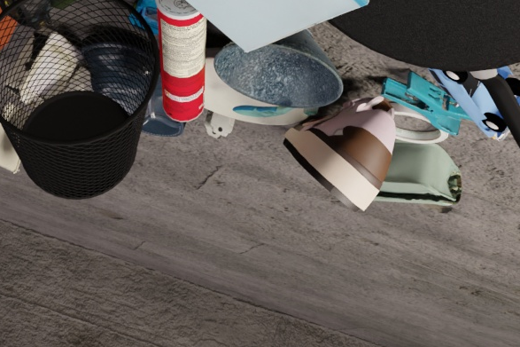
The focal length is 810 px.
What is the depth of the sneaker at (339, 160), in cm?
97.9
